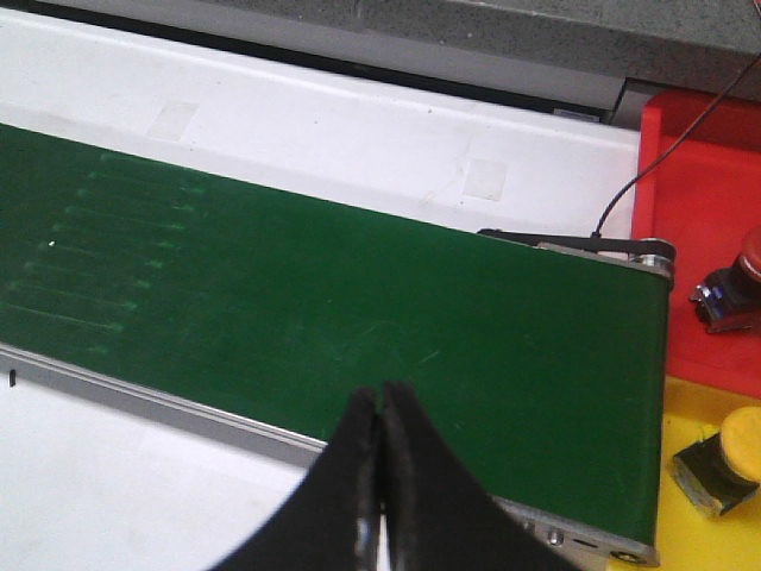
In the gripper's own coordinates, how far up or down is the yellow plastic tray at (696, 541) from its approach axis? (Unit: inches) 7.1 inches down
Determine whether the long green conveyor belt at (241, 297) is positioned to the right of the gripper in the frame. Nope
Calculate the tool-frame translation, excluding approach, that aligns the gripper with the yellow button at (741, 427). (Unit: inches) 6.8 inches right; 3.9 inches down
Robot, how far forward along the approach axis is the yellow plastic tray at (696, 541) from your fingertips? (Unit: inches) 5.9 inches
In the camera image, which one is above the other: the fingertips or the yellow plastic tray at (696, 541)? The fingertips
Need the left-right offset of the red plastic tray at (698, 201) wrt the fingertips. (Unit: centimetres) 24.3 centimetres right
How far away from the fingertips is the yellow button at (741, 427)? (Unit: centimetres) 24.2 centimetres
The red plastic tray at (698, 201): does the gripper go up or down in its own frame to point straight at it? Down
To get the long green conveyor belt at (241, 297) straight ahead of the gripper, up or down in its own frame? Down
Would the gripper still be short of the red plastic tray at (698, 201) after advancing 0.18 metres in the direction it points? Yep
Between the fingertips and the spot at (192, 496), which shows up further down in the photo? The spot at (192, 496)
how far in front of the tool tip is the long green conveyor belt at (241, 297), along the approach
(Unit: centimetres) 21.4 centimetres
